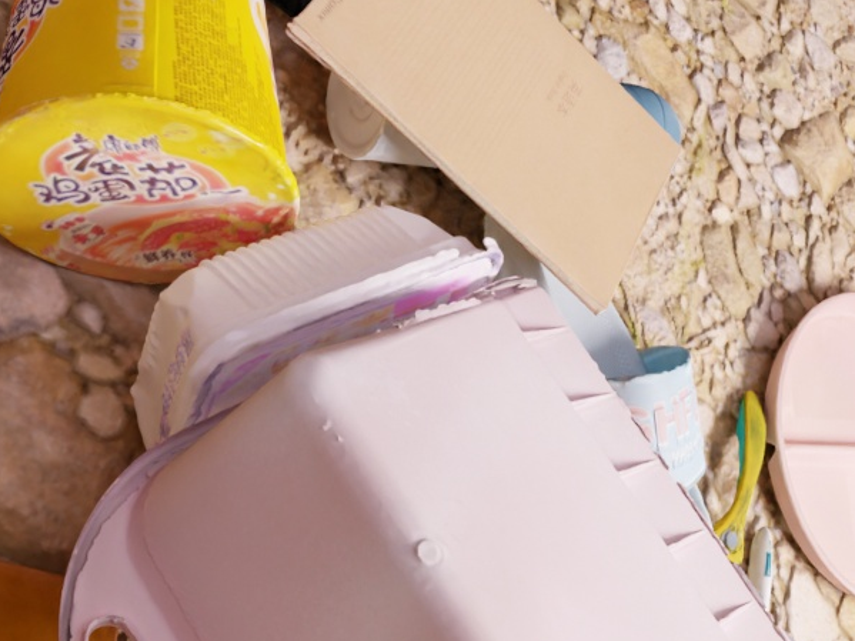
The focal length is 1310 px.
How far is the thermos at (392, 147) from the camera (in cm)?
74.8
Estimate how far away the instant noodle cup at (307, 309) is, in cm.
60.8
